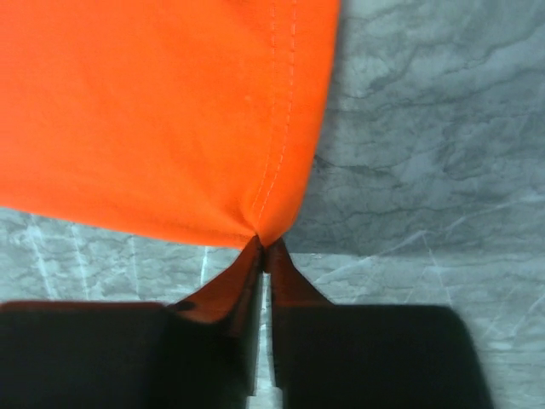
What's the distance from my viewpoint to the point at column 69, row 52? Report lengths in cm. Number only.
11.3
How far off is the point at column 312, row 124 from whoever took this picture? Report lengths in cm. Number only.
11.3
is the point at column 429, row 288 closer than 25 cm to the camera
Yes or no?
yes
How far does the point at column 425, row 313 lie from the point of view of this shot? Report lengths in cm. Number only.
3.3
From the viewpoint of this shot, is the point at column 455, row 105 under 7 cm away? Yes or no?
no
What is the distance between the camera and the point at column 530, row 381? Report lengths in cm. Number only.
17.1
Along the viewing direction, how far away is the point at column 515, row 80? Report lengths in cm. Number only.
9.3
